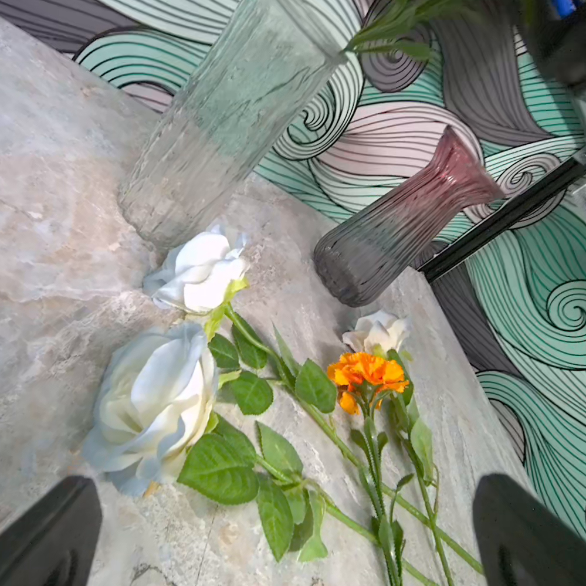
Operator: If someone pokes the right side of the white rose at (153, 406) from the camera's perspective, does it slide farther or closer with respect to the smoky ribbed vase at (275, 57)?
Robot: Farther.
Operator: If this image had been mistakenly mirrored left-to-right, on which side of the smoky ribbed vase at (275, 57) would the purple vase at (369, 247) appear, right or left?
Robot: Left.
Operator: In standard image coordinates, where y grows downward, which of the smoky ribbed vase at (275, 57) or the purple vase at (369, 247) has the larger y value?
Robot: The purple vase.
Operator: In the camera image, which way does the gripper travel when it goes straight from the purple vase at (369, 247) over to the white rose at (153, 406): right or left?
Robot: Left.
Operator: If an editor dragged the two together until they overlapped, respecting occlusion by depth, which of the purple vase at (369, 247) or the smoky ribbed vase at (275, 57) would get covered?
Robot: The purple vase.
